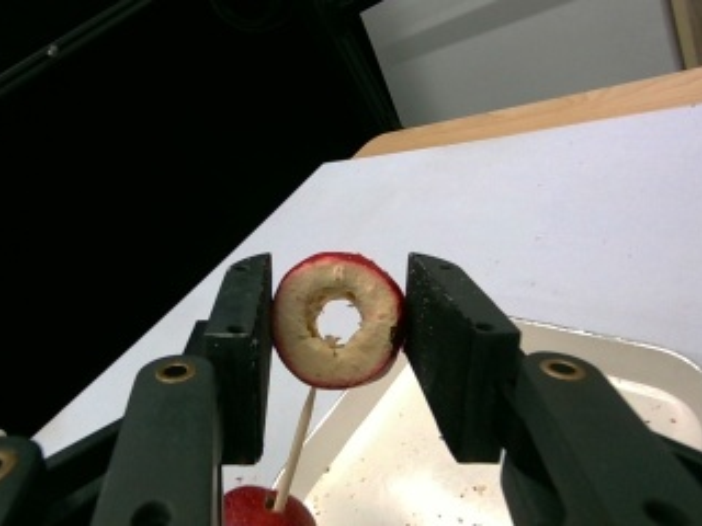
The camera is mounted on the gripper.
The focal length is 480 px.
> The red cored fruit slice at pixel x=334, y=277: how wide?
A: 2.3 centimeters
B: 4.5 centimeters
A
> Compute the depth of the white tray in camera coordinates.
A: 49.4 centimeters
B: 15.2 centimeters
C: 33.3 centimeters
D: 22.5 centimeters
D
> What's the distance between the white tray at pixel x=380, y=476 and the red cored fruit slice at pixel x=334, y=277?
A: 17.5 centimeters
B: 29.2 centimeters
C: 6.4 centimeters
D: 10.6 centimeters
A
> The red cored fruit slice at pixel x=334, y=277 is how far from the camera?
A: 38.4 centimeters
B: 17.9 centimeters
C: 3.9 centimeters
D: 8.3 centimeters
D
